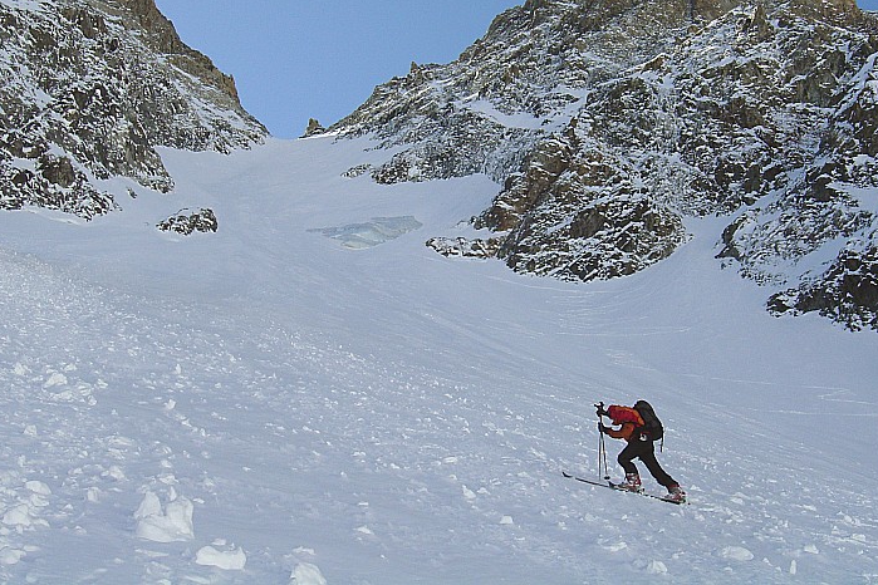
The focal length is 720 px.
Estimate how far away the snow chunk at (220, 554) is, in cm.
527.3
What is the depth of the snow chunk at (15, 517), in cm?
544.5
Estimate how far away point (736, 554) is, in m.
7.453
